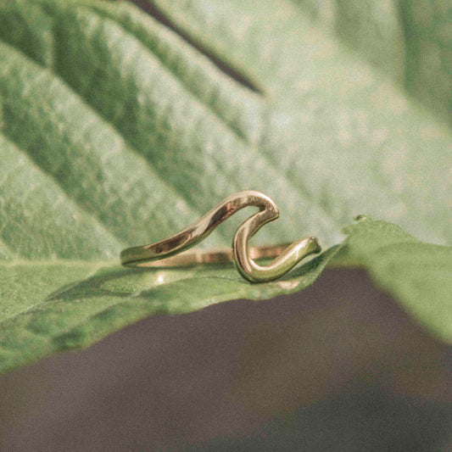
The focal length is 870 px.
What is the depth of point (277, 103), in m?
0.100
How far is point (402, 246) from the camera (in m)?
0.064
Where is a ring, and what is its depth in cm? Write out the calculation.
Pixel: (239, 242)
Opposite edges: (120, 253), (315, 237)
Apparent span = √((315 - 120)² + (253 - 237)²) = 196 px
Real span ≈ 1.9 cm
Distance = focal length × real span / apparent span = 870 × 1.9 / 196 = 8.4 cm
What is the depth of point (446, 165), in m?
0.100
